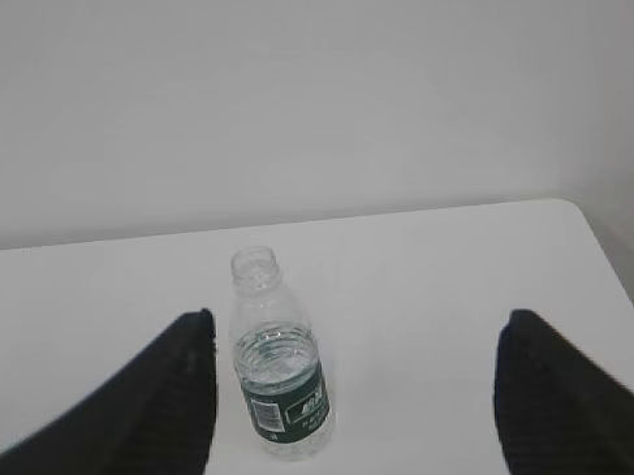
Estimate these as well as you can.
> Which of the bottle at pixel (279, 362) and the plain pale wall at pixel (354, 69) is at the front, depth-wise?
the bottle
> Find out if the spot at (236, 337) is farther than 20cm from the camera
yes
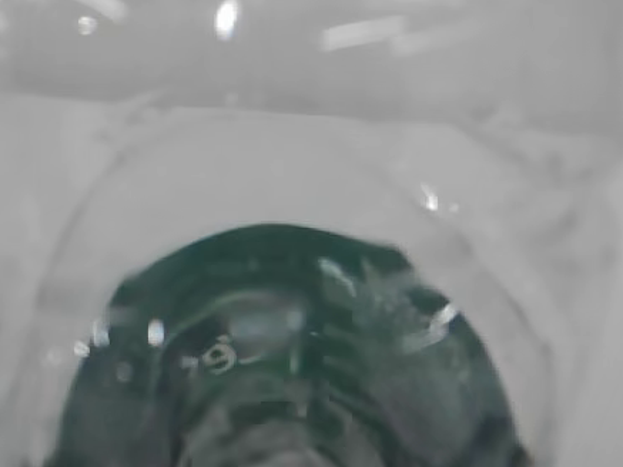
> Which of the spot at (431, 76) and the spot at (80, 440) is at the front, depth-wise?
the spot at (80, 440)
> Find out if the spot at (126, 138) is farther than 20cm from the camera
yes
